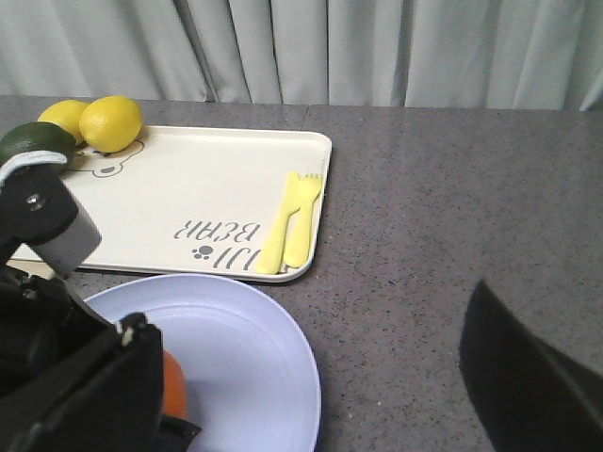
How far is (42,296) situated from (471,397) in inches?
6.98

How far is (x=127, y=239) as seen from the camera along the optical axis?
466mm

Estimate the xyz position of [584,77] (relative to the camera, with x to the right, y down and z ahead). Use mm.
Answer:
(386, -185, 631)

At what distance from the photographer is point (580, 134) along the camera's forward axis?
599 millimetres

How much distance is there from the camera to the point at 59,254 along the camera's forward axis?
210mm

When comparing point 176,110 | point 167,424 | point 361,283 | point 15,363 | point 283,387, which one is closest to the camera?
point 15,363

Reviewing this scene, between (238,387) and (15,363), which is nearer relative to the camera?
(15,363)

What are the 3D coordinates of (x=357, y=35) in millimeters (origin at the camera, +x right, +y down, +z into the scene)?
(79, -241, 626)

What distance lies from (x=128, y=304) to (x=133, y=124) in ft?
0.947

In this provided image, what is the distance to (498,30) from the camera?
60.5 centimetres

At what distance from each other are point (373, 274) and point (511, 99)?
0.397 m

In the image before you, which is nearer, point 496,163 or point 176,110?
point 496,163

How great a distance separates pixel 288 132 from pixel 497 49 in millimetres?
298

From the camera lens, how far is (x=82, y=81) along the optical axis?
29.21 inches

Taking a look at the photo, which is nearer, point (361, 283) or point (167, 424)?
point (167, 424)

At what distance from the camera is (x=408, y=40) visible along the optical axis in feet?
2.063

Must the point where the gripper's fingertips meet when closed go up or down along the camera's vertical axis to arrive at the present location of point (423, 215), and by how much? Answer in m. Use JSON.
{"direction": "up", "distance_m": 0.032}

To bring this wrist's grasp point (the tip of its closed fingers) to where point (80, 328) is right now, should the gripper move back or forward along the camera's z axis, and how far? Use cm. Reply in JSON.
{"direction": "forward", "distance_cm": 10.5}

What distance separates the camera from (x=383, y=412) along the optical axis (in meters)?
0.318

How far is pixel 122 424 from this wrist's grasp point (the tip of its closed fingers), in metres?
0.045

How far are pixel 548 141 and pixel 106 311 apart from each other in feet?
1.776

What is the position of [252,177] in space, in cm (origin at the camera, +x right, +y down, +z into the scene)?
(-5.3, -4.4, 54.4)

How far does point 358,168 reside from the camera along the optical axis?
1.826 feet

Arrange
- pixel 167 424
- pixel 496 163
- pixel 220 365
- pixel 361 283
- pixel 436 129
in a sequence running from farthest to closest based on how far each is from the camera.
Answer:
pixel 436 129 → pixel 496 163 → pixel 361 283 → pixel 220 365 → pixel 167 424

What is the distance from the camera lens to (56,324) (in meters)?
0.204

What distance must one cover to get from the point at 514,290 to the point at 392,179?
7.46 inches

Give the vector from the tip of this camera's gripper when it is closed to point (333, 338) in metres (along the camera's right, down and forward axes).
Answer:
(0.024, 0.065, 0.250)
